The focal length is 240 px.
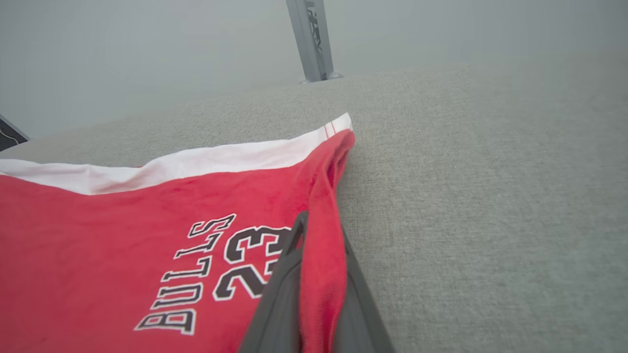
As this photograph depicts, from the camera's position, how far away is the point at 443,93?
207 mm

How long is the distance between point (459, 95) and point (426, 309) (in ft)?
0.598

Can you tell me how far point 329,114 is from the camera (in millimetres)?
216

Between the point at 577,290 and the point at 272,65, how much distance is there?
1.958 ft

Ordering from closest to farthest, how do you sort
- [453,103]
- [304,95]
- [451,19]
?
[453,103]
[304,95]
[451,19]

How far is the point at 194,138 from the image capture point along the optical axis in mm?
234

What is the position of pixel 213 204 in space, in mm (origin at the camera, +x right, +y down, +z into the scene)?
(-60, 6, 144)

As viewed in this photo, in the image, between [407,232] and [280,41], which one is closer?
[407,232]

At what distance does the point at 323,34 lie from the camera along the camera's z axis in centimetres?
49.8

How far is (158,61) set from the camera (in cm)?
55.4

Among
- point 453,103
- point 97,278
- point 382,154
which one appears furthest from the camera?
point 453,103

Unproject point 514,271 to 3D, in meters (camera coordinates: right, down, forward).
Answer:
(0.089, 0.034, 0.103)

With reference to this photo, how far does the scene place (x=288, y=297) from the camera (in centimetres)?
6.5

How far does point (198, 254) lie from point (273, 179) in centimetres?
5.9

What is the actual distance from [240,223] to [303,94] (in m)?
0.182

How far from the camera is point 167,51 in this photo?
0.538 meters

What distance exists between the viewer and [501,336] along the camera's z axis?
8.9cm

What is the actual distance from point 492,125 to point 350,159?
10.3 cm

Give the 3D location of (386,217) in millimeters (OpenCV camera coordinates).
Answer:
(41, 13, 133)

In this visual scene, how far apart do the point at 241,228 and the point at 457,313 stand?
106 mm

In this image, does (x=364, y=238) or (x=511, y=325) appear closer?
(x=511, y=325)

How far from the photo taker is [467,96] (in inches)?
7.76
